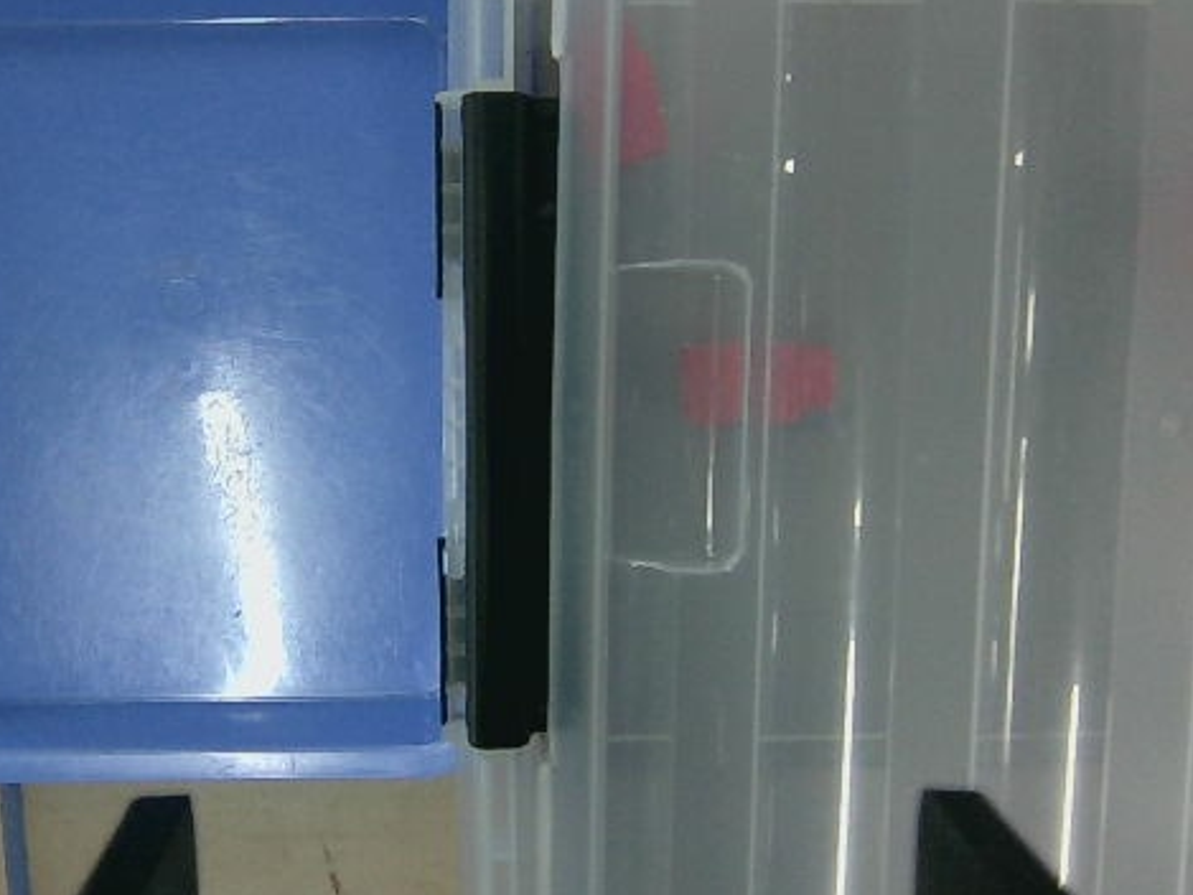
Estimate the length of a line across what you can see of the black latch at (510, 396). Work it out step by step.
True size ≈ 17.6 cm
Endpoints: (510, 92), (510, 746)
Apparent size = 746 − 92 = 654 px
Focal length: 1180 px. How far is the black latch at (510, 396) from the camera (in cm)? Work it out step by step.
Distance from the camera = focal length × true size ÷ apparent size = 1180 × 17.6 ÷ 654 = 31.8 cm
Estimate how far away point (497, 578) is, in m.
0.321
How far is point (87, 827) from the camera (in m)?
0.508
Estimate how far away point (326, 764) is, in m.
0.482
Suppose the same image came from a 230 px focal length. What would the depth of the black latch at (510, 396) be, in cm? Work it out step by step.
Distance from the camera = focal length × true size ÷ apparent size = 230 × 17.6 ÷ 654 = 6.2 cm
